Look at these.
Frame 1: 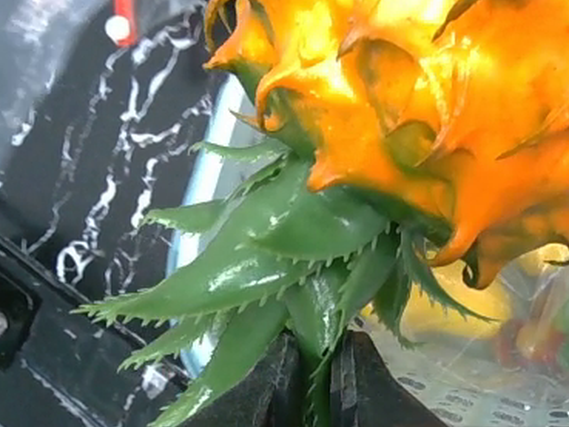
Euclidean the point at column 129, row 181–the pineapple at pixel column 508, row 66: 39.4 centimetres
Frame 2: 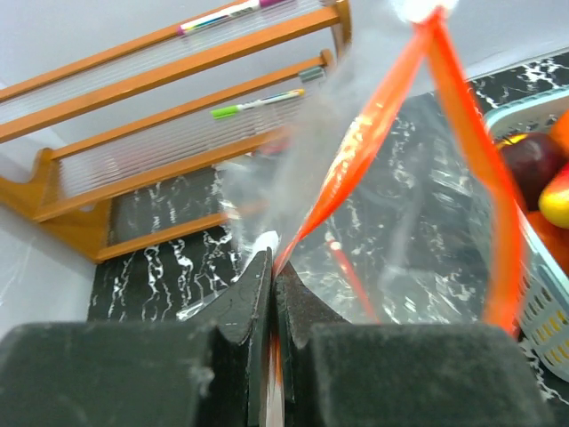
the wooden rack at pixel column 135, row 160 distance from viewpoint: 52.3 centimetres
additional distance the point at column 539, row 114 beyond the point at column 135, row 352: 34.2 centimetres
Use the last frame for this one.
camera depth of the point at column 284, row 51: 57.3 centimetres
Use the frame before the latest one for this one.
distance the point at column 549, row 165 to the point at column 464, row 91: 2.1 centimetres
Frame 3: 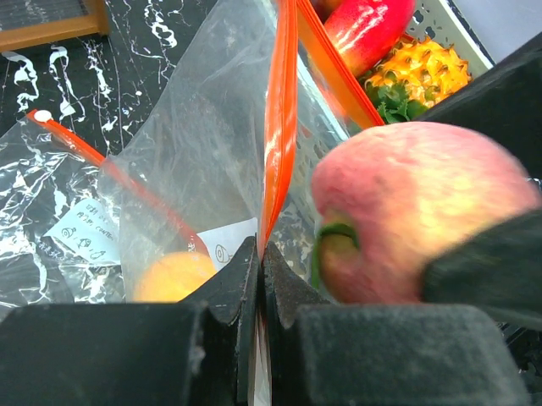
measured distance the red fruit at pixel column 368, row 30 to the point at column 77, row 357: 31.4 centimetres
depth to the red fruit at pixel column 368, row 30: 27.8 centimetres
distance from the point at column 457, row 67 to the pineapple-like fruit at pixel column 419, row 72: 3.8 centimetres
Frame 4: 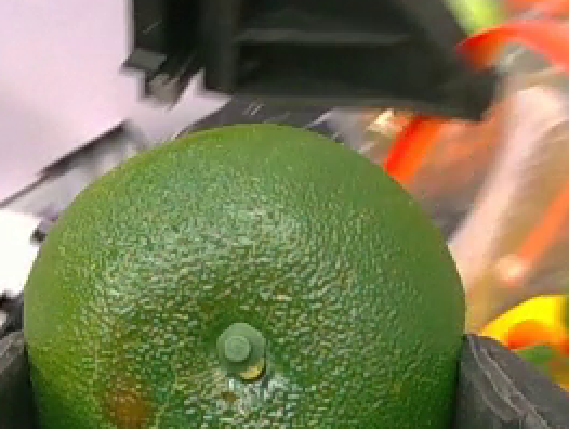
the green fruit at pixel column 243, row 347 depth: 11.5 centimetres
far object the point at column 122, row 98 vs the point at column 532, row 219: the point at column 122, row 98
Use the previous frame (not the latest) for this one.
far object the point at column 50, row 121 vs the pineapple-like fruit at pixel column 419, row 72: the point at column 50, row 121
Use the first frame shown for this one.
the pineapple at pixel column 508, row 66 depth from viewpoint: 10.1 centimetres
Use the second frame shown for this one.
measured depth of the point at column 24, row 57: 53.5 centimetres
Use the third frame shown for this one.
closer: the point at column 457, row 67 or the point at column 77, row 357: the point at column 77, row 357
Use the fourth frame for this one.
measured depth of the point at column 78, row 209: 13.3 centimetres
